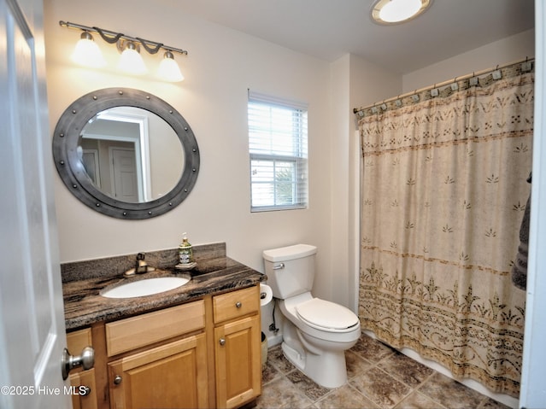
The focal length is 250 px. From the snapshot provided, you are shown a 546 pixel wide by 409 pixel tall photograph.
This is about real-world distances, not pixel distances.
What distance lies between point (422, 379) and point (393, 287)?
0.62m

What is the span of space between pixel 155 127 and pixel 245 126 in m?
0.63

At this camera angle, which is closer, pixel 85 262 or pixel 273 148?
pixel 85 262

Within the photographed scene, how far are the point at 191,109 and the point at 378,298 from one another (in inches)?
81.6

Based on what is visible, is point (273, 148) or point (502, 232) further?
point (273, 148)

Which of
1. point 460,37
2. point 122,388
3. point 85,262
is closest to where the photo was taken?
point 122,388

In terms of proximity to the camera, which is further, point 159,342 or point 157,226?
point 157,226

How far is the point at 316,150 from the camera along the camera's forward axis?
2251 millimetres

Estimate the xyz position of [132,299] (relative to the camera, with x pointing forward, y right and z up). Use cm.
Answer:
(108, -61, -41)

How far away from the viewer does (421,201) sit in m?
1.81

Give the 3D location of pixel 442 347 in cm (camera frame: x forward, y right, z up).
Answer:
(173, 119, -100)

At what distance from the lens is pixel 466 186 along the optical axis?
1576mm

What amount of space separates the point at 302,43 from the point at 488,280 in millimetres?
2120

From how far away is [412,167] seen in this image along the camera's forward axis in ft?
6.11

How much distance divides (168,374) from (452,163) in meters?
2.05

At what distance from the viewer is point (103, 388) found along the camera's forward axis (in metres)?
1.00

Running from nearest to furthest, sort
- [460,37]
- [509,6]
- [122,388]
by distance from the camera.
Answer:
[122,388], [509,6], [460,37]

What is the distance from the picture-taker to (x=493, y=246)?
1.50m

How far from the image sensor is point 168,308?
1.12 m

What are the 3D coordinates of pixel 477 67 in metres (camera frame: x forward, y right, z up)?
(2.10, 1.74, 1.17)

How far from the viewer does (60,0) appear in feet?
4.18

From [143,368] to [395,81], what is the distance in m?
3.06

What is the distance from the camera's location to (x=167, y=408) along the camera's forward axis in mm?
1135
